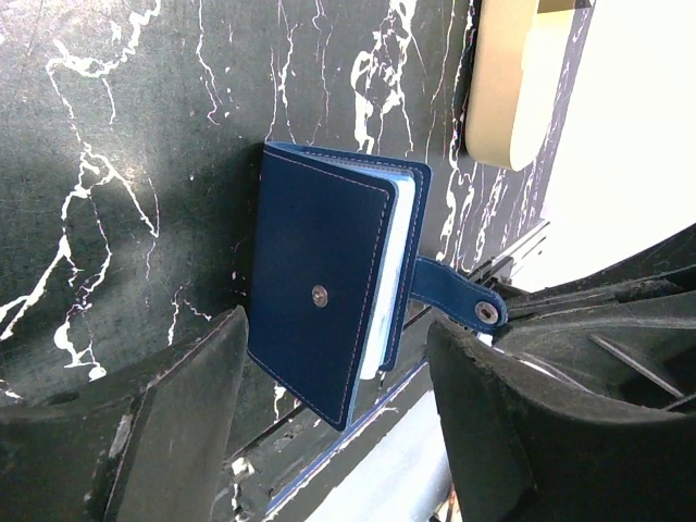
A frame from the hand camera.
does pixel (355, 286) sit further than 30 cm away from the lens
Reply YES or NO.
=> NO
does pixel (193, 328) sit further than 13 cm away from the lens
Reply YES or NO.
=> YES
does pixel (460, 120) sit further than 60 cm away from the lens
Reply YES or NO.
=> NO
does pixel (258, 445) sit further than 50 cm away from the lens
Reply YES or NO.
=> NO
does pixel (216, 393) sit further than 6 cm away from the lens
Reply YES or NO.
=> YES
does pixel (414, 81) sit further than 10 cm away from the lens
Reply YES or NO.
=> YES
